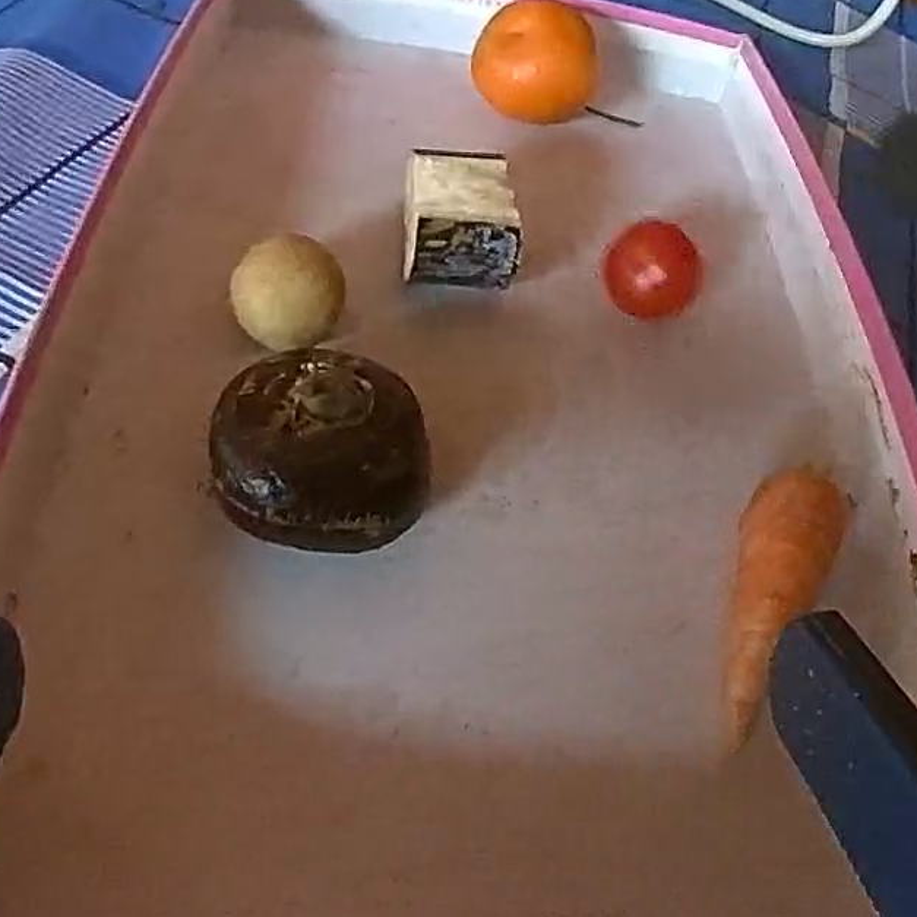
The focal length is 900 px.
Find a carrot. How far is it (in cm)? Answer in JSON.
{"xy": [794, 521], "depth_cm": 16.4}
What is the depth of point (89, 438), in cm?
17.7
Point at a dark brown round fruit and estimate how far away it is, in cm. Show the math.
Position in the image: (315, 442)
Edges: (208, 450), (427, 450)
Size in the image = 427 - 208 = 219 px
Actual size: about 4.0 cm
Depth = focal length * actual size / size in the image = 900 * 4.0 / 219 = 16.4 cm
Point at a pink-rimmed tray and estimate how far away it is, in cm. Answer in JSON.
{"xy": [429, 799], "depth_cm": 13.8}
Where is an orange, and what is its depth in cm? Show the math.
Position in the image: (534, 53)
Edges: (471, 60), (597, 60)
Size in the image = 597 - 471 = 126 px
Actual size: about 3.8 cm
Depth = focal length * actual size / size in the image = 900 * 3.8 / 126 = 27.1 cm
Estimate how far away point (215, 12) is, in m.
0.263
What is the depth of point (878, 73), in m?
0.365
